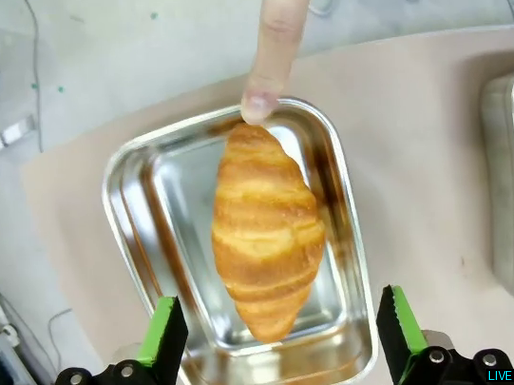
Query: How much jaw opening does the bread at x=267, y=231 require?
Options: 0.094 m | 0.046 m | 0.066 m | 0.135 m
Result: 0.066 m
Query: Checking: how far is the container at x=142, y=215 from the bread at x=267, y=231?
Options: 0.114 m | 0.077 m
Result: 0.077 m
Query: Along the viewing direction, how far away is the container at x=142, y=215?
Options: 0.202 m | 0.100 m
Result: 0.202 m
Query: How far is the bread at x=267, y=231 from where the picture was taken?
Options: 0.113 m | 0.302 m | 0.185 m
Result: 0.185 m
